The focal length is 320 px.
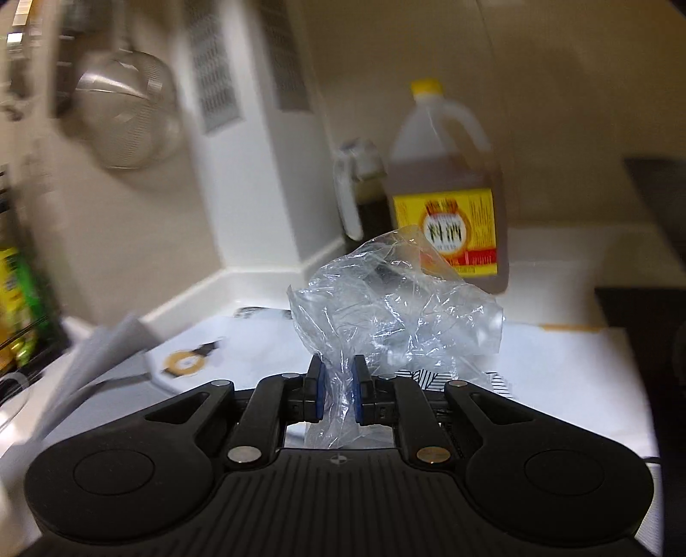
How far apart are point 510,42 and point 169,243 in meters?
0.54

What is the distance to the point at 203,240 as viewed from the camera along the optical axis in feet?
1.45

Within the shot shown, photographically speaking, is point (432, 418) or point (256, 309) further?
point (256, 309)

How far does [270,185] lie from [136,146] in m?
0.19

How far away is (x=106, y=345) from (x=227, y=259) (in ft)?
0.75

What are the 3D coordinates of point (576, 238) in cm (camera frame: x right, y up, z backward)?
(31.9, 6.6, -35.1)

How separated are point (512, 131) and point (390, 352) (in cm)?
36.8

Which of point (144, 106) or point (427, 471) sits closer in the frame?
point (427, 471)

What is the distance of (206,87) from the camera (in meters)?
0.35

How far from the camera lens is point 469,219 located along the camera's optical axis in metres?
0.32

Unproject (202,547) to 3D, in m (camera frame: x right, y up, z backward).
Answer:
(-0.020, -0.037, -0.031)

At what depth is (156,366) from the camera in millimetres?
322

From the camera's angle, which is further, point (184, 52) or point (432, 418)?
point (184, 52)

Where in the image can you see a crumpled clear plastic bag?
(394,309)

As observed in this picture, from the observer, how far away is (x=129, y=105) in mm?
273

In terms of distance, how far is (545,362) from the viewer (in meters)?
0.20

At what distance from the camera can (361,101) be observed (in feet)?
1.37

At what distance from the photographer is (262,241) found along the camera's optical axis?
1.396 ft
